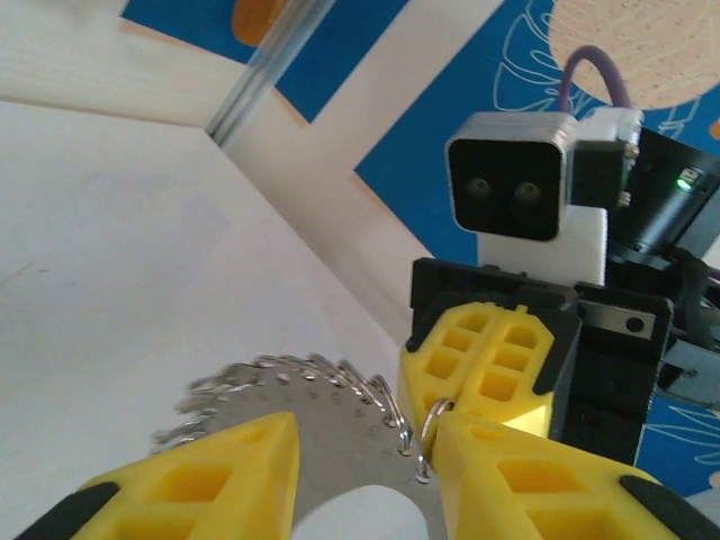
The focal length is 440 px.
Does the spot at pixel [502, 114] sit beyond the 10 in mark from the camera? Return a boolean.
false

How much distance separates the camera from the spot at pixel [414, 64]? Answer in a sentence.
Looking through the camera, the spot at pixel [414, 64] is about 27.1 in away.

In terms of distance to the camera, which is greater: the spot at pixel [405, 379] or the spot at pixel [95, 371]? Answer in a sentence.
As for the spot at pixel [405, 379] and the spot at pixel [95, 371], the farther away is the spot at pixel [95, 371].

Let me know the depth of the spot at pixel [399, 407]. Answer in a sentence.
The spot at pixel [399, 407] appears at a camera distance of 5.7 in.

